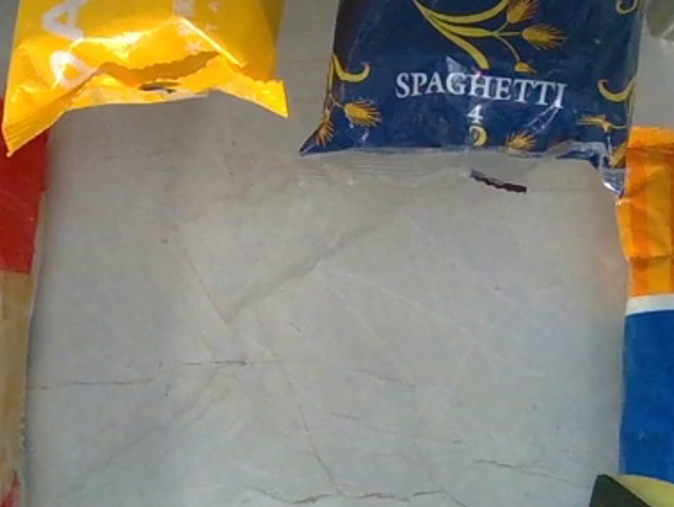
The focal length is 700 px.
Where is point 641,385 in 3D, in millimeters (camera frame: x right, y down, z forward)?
(91, 40, 221)

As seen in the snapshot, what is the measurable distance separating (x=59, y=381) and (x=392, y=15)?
18.3 cm

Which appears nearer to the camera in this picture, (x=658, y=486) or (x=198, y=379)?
(x=658, y=486)

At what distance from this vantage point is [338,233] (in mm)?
261

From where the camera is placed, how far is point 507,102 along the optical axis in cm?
16.8

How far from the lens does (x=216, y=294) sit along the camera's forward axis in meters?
0.260

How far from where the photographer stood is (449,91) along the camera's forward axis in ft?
0.557

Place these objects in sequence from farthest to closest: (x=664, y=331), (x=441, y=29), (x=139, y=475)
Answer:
(x=139, y=475) → (x=664, y=331) → (x=441, y=29)

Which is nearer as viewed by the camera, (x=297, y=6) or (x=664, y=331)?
(x=664, y=331)

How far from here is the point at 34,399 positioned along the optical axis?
0.259 m

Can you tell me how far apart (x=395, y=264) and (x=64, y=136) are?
141 mm

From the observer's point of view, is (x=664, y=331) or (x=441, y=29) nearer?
(x=441, y=29)

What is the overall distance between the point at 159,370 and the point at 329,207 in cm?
8.9

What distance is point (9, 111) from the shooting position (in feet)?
0.626

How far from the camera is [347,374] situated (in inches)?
9.96

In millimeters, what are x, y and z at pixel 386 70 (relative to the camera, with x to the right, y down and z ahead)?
(12, -45, 173)

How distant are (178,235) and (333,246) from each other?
0.059m

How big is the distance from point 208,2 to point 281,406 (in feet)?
0.469

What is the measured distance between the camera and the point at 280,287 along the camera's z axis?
259 millimetres

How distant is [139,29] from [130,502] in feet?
0.557

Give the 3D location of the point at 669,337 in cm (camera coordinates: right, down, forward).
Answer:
(9.6, 2.4, 21.3)

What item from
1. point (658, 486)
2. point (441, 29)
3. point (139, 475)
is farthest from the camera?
point (139, 475)

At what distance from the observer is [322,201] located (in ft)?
0.861
